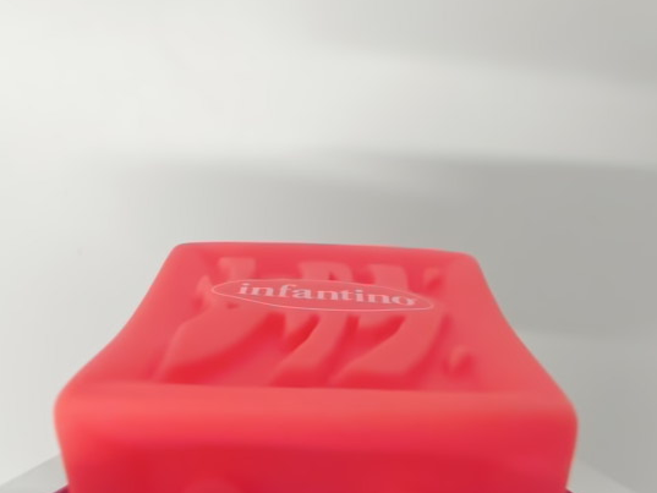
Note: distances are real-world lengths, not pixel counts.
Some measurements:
the spot at pixel (x=226, y=218) ↔ the spot at pixel (x=71, y=285) distance - 6cm
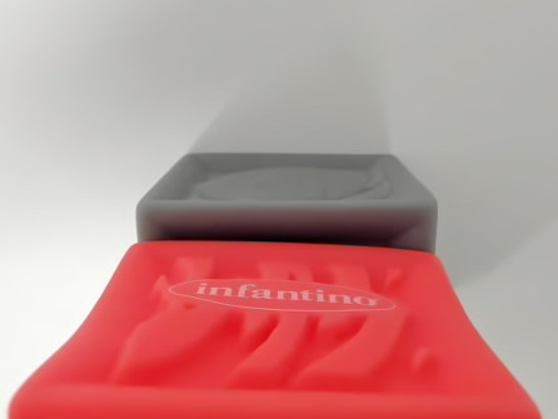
the spot at pixel (x=243, y=20) ↔ the spot at pixel (x=155, y=314) distance - 9cm
